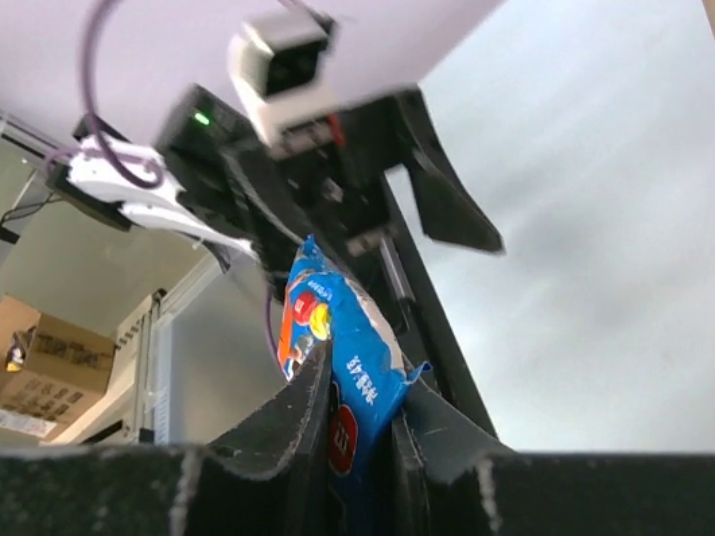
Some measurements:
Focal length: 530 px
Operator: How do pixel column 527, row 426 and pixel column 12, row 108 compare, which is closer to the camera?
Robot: From the camera's viewpoint, the closer of pixel column 527, row 426 and pixel column 12, row 108 is pixel column 527, row 426.
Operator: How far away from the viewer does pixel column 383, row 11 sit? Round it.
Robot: From where the picture was taken, pixel column 383, row 11 is about 0.74m away.
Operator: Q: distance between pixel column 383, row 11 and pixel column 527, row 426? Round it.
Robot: As the crow flies, pixel column 383, row 11 to pixel column 527, row 426 is 0.58m.
